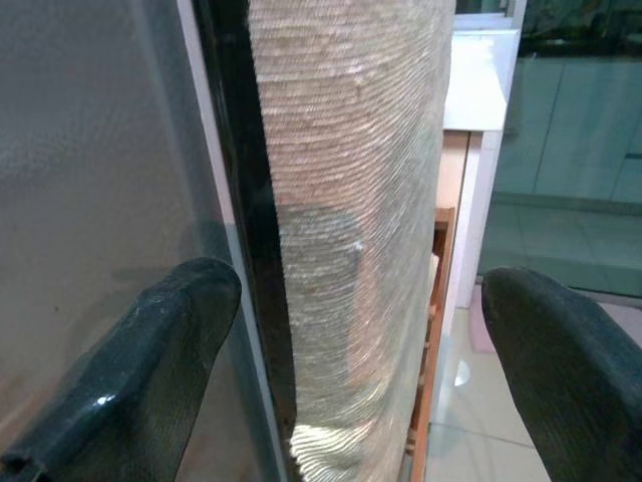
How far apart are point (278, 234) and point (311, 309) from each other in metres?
0.024

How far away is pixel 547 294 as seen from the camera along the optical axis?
0.260ft

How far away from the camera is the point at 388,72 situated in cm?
9.4

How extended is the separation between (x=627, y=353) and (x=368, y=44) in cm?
7.3

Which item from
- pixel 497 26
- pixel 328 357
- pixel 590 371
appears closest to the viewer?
pixel 590 371

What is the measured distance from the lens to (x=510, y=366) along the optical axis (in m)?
0.087

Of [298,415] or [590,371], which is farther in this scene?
[298,415]

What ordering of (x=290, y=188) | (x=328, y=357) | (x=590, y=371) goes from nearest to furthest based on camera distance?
(x=590, y=371), (x=290, y=188), (x=328, y=357)

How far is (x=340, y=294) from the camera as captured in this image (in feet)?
0.347

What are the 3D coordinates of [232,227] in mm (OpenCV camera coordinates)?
(-22, -4, 97)

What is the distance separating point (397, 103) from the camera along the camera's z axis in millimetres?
103

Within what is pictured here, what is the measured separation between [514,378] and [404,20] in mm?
87

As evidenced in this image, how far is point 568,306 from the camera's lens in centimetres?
7.3

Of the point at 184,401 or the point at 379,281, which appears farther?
the point at 379,281

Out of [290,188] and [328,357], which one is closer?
[290,188]

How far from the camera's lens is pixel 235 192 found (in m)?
0.091

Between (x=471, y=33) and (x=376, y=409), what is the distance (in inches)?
41.02

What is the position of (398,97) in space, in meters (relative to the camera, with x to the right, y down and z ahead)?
(0.019, -0.038, 0.103)

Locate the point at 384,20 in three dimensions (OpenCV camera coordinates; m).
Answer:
(0.013, -0.049, 0.088)

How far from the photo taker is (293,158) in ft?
0.273

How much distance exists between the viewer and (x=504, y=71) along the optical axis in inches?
38.40

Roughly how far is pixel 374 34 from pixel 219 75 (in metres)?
0.034
